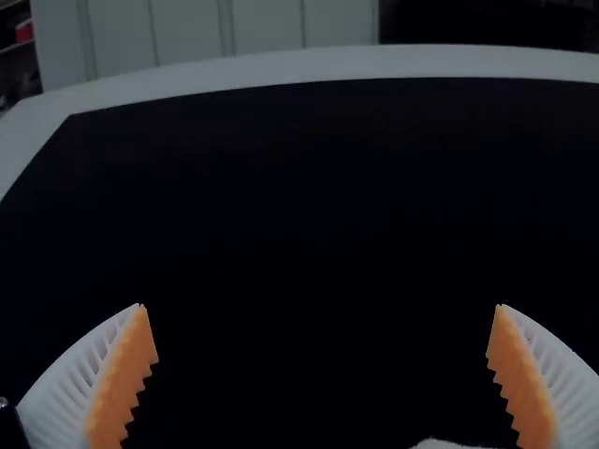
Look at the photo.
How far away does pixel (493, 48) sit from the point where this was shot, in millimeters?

878

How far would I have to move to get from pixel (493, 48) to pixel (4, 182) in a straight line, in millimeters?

851

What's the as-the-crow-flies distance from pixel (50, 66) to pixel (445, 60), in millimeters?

2828

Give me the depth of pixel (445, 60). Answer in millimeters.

782

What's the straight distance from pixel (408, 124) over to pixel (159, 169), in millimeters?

250

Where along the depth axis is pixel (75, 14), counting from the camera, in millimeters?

2768

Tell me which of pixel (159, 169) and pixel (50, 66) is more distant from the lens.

pixel (50, 66)

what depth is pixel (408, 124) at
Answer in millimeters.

512

